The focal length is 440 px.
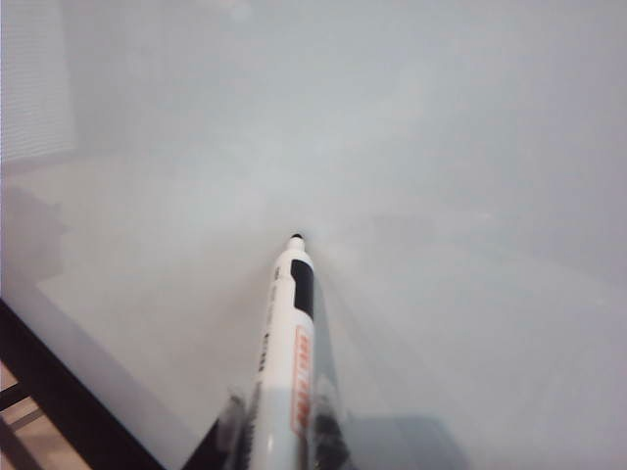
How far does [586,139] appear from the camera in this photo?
112mm

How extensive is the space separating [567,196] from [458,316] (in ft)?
0.172

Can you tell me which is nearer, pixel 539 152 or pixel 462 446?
pixel 539 152

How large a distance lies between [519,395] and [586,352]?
2.7 cm

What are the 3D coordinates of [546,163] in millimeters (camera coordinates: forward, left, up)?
(119, -60, 19)

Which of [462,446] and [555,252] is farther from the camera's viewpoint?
[462,446]

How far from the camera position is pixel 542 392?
139mm

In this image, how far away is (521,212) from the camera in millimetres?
127

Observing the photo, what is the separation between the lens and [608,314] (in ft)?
0.395

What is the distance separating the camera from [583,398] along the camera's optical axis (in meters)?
0.131

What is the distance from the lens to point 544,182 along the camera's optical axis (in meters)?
0.121

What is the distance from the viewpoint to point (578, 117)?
0.111 metres

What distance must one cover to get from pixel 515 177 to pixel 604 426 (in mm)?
78

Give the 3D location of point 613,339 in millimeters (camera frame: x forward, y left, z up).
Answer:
(122, -80, -29)

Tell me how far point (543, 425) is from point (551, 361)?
24 millimetres

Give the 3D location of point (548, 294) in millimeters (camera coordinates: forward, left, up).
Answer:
(129, -66, -17)

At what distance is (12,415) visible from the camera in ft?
3.407

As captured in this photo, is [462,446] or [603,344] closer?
[603,344]

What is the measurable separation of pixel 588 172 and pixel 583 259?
24mm

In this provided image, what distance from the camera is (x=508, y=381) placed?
14.5 cm

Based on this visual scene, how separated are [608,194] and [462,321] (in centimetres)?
5.9
